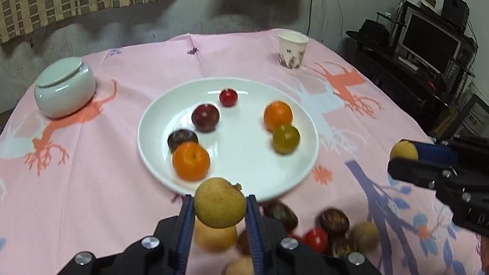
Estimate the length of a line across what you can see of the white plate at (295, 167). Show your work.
True size ~ 25.2 cm
Opposite edges: (137, 129), (319, 145)
Size in the image = sqrt((319 - 137)**2 + (145 - 129)**2) = 183 px
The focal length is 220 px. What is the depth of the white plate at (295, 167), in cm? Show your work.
Distance = focal length * true size / size in the image = 220 * 25.2 / 183 = 30.3 cm
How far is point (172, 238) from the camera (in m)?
0.09
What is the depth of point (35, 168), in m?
0.27
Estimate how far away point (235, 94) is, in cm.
37.3
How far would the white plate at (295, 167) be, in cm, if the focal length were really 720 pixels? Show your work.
Distance = focal length * true size / size in the image = 720 * 25.2 / 183 = 99.1 cm
